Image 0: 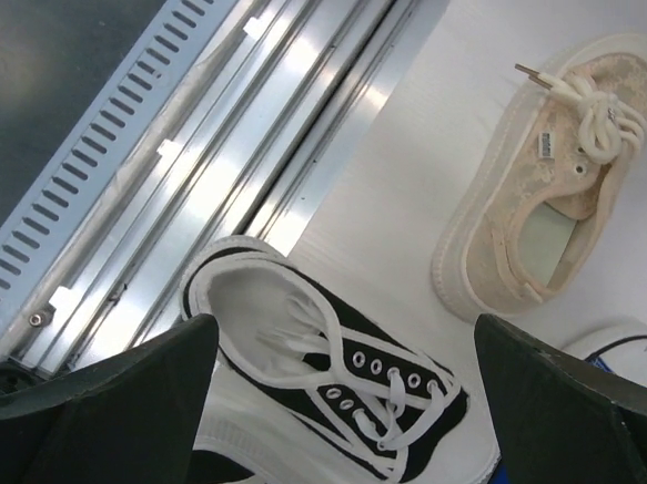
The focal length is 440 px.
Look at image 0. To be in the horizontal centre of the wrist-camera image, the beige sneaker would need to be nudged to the left.
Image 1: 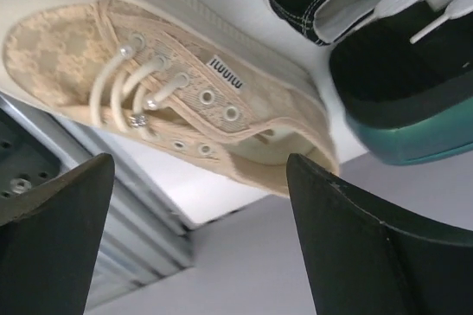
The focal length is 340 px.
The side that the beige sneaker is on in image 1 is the left.
